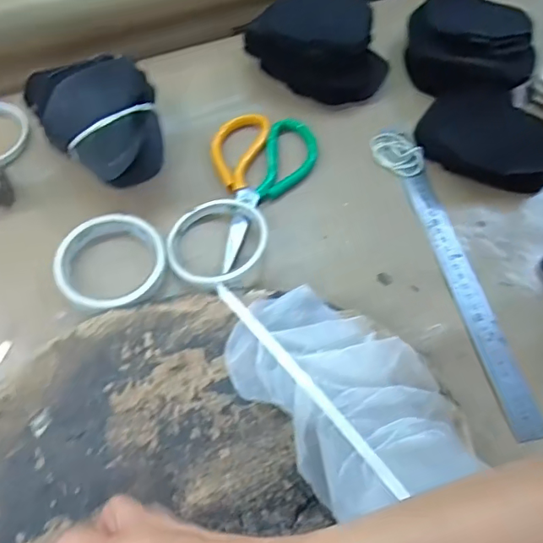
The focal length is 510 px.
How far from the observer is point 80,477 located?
13.22 inches

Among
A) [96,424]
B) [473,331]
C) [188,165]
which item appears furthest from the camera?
[188,165]

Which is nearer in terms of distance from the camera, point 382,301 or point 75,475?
point 75,475

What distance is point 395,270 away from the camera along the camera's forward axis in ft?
1.45

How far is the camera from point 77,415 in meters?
0.35

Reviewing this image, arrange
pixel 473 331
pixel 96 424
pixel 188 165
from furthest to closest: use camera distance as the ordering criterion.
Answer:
1. pixel 188 165
2. pixel 473 331
3. pixel 96 424

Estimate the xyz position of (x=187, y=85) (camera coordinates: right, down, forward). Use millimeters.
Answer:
(-88, -193, 530)

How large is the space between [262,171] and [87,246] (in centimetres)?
17.3

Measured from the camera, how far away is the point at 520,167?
1.621ft

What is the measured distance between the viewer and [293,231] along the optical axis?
1.518 feet

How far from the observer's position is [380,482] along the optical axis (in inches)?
12.92

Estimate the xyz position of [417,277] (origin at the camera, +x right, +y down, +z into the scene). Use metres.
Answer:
(0.123, 0.005, 0.436)

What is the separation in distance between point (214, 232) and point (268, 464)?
0.673 ft

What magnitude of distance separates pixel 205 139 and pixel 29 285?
8.53 inches

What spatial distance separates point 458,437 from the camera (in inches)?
13.82

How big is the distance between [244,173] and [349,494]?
29.2cm

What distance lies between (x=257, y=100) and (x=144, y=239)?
0.20 metres

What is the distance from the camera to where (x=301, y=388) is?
0.36 m

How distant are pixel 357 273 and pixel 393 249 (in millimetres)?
38

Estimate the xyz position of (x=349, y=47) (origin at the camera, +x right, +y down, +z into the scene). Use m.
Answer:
(0.075, -0.217, 0.501)

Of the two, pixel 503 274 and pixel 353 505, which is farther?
pixel 503 274

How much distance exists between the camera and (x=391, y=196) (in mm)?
476

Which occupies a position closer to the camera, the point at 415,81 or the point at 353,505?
the point at 353,505
